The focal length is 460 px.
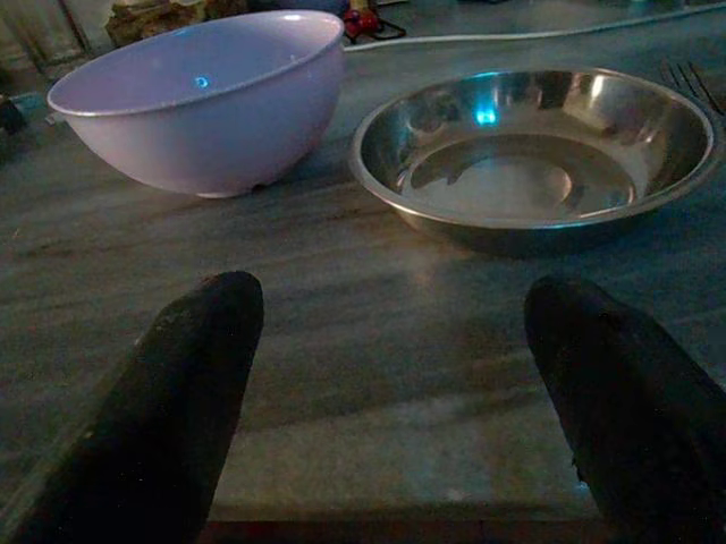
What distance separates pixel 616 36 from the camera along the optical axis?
336 millimetres

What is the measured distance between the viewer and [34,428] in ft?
0.485

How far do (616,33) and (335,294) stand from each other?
32.0cm

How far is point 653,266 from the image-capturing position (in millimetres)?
153

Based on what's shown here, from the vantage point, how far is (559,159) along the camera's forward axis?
0.209m

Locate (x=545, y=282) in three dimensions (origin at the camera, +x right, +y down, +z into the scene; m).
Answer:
(0.037, 0.002, 0.096)

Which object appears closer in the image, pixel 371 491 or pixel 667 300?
pixel 371 491

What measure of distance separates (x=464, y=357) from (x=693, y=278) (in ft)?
0.263

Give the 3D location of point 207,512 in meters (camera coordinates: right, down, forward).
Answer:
(-0.026, 0.038, 0.073)

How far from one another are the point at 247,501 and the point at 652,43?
369mm

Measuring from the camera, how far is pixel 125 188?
26.2 centimetres

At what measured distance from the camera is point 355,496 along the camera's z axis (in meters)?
0.115

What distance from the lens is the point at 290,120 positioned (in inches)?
7.90

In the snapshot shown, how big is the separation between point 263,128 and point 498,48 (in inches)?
9.70

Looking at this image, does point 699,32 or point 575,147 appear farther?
point 699,32

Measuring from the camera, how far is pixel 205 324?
0.237 ft

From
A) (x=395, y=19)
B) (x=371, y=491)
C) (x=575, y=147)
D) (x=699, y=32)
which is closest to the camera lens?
(x=371, y=491)

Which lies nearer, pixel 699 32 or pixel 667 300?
pixel 667 300

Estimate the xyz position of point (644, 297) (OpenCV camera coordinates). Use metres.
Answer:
(0.088, 0.008, 0.145)

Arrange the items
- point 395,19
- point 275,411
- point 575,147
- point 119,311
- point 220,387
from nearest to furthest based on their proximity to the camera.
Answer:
point 220,387
point 275,411
point 119,311
point 575,147
point 395,19

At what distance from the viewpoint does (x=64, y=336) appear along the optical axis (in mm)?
178

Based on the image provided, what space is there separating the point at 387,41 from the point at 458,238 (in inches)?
12.36

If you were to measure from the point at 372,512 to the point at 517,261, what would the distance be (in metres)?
0.099
